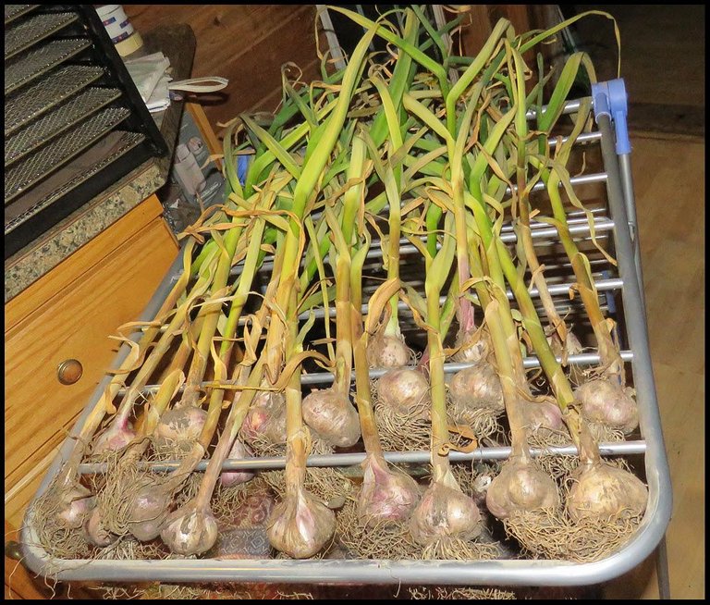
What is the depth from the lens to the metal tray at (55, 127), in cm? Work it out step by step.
Edges: (5, 156), (115, 88)
Physical span across the line of sight ≈ 16.1 cm
Apparent span = √((115 − 5)² + (156 − 88)²) = 129 px
Focal length ≈ 670 px
Depth = focal length × physical span / apparent span = 670 × 16.1 / 129 = 83.6 cm
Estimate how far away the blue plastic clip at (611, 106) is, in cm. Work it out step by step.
Edges: (613, 79), (619, 155)
Physical span across the line of sight ≈ 9.3 cm
Apparent span = √((619 − 613)² + (155 − 79)²) = 76 px
Depth = focal length × physical span / apparent span = 670 × 9.3 / 76 = 82.0 cm
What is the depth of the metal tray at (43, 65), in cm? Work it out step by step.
Edges: (4, 85), (87, 39)
Physical span across the line of sight ≈ 11.7 cm
Apparent span = √((87 − 4)² + (85 − 39)²) = 95 px
Depth = focal length × physical span / apparent span = 670 × 11.7 / 95 = 82.5 cm
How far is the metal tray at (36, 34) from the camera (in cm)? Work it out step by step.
Edges: (5, 52), (76, 13)
Physical span across the line of sight ≈ 10.0 cm
Apparent span = √((76 − 5)² + (52 − 13)²) = 81 px
Depth = focal length × physical span / apparent span = 670 × 10.0 / 81 = 82.7 cm
